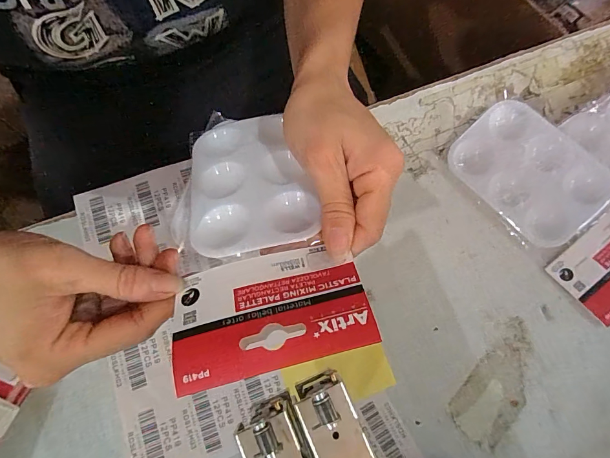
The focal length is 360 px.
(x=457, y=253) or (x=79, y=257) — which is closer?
(x=79, y=257)

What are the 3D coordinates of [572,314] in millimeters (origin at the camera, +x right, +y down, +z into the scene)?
(221, 70, 291)

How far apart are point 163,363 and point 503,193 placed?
313mm

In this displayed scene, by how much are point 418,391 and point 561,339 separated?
124mm

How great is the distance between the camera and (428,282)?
297 mm

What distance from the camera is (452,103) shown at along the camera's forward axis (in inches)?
13.77

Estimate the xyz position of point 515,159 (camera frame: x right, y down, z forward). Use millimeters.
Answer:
(185, -61, 311)

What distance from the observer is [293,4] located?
278 millimetres

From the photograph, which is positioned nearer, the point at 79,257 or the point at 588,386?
the point at 79,257

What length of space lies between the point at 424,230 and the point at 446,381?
0.398ft

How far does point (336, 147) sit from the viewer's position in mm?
193

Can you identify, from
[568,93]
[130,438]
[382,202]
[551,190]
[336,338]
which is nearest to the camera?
[336,338]

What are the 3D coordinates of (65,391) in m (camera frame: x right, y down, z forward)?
(-0.176, 0.119, 0.271)

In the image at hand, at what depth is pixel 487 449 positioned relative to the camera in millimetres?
263

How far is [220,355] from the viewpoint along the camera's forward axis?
175 mm

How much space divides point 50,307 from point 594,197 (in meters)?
0.385

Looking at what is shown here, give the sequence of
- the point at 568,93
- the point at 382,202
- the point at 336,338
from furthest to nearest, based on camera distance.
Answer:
the point at 568,93 → the point at 382,202 → the point at 336,338

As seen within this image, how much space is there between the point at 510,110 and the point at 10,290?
373mm

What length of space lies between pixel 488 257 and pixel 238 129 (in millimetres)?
231

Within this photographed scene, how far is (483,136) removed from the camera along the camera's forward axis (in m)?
0.320

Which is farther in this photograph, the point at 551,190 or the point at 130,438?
the point at 551,190

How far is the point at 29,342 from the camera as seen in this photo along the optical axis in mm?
166

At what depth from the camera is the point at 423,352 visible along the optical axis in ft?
0.927
